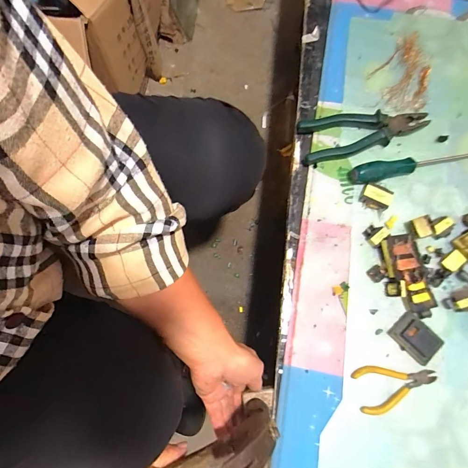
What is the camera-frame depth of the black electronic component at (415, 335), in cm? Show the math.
Edges: (397, 320), (434, 355)
Real span parallel to the image plane ≈ 6.8 cm
Span in the image = √((434 − 397)² + (355 − 320)²) = 51 px
Focal length ≈ 300 px
Depth = focal length × real span ÷ span in the image = 300 × 6.8 ÷ 51 = 40.0 cm
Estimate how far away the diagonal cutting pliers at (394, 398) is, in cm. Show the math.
Edges: (350, 376), (436, 376)
Real span parallel to the image plane ≈ 11.0 cm
Span in the image = 436 − 350 = 86 px
Depth = focal length × real span ÷ span in the image = 300 × 11.0 ÷ 86 = 38.4 cm
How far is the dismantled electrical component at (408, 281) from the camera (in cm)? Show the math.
Edges: (394, 235), (420, 317)
Real span parallel to the image plane ≈ 11.9 cm
Span in the image = √((420 − 394)² + (317 − 235)²) = 86 px
Depth = focal length × real span ÷ span in the image = 300 × 11.9 ÷ 86 = 41.5 cm
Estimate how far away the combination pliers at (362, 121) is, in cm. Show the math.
Edges: (306, 155), (419, 129)
Real span parallel to the image plane ≈ 18.2 cm
Span in the image = √((419 − 306)² + (155 − 129)²) = 116 px
Depth = focal length × real span ÷ span in the image = 300 × 18.2 ÷ 116 = 47.1 cm
